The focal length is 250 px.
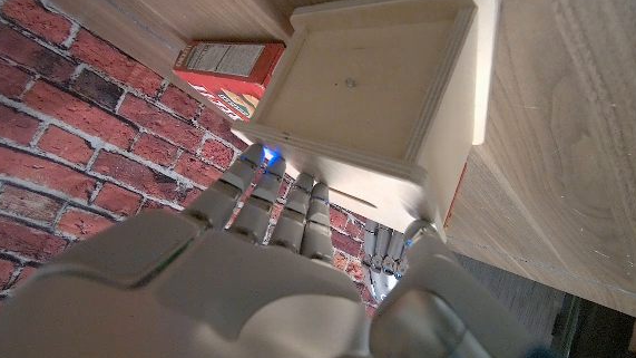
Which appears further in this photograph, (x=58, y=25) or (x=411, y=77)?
(x=58, y=25)

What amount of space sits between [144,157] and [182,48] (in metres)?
0.438

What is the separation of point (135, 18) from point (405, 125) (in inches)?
15.38

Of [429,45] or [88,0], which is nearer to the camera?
[429,45]

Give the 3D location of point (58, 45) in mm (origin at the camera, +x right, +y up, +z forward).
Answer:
(-586, 278, 564)

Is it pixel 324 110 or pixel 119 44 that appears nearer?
pixel 324 110

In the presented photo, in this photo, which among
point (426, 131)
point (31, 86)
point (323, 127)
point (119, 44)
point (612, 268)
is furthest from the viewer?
point (31, 86)

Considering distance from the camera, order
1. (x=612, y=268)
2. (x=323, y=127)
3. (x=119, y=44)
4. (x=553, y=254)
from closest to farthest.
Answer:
(x=323, y=127) → (x=612, y=268) → (x=553, y=254) → (x=119, y=44)

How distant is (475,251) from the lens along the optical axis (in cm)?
57.6

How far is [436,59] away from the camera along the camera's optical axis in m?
0.095

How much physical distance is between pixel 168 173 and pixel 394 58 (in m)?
0.734

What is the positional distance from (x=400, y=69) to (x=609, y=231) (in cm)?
31.6

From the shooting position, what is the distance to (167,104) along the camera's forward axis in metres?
0.675

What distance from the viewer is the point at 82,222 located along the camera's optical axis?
1.976ft

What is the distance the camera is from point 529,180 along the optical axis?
0.782ft

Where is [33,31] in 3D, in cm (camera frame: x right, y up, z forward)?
(-61.7, 29.5, 54.4)

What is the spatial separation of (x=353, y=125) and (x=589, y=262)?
1.493 feet

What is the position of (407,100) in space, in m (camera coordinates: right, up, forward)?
(0.033, 0.027, 0.095)

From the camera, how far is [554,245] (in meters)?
0.351

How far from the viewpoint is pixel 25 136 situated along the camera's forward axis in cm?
54.3

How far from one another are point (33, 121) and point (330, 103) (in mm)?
776

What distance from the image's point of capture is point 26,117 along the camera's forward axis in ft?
1.781

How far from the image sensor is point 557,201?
248mm
